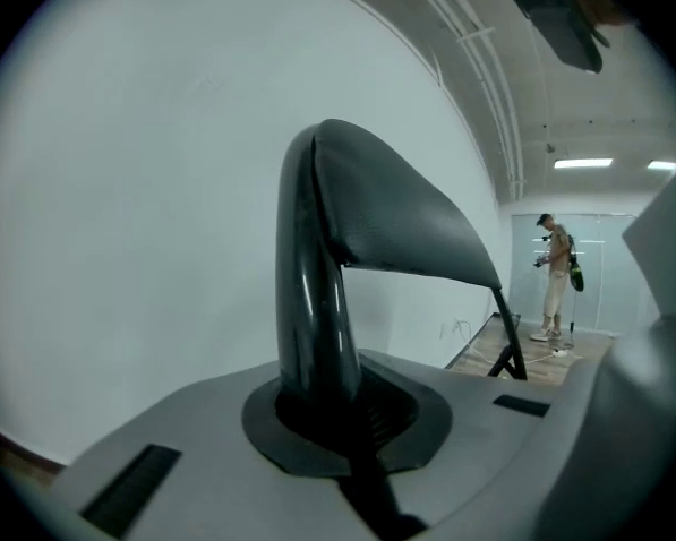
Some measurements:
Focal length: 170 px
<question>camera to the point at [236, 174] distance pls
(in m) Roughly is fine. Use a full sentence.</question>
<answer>The camera is separated from the point at [236, 174] by 0.21 m.</answer>
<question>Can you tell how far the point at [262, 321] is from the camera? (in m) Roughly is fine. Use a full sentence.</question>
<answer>The point at [262, 321] lies at roughly 0.26 m from the camera.</answer>
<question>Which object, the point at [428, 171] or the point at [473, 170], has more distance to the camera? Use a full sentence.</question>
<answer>Of the point at [428, 171] and the point at [473, 170], the one with the larger depth is the point at [473, 170].</answer>
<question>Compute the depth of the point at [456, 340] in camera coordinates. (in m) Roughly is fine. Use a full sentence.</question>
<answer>From the viewpoint of this photo, the point at [456, 340] is 0.99 m away.</answer>
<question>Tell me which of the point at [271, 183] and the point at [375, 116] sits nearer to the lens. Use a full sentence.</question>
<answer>Of the point at [271, 183] and the point at [375, 116], nearest the camera position is the point at [271, 183].</answer>
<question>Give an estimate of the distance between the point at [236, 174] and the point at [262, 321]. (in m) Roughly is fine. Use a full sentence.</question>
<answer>The distance of the point at [236, 174] from the point at [262, 321] is about 0.23 m.</answer>
